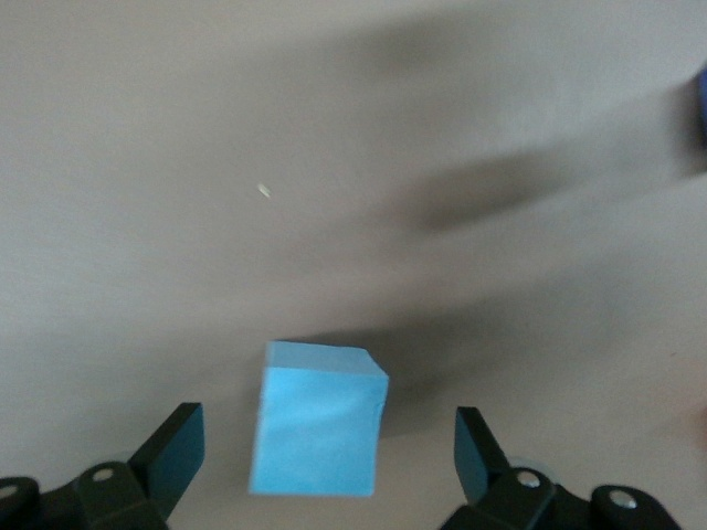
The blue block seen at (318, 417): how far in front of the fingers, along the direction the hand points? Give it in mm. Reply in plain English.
The approach depth from the fingertips to the blue block seen at (318, 417) is about 21 mm.
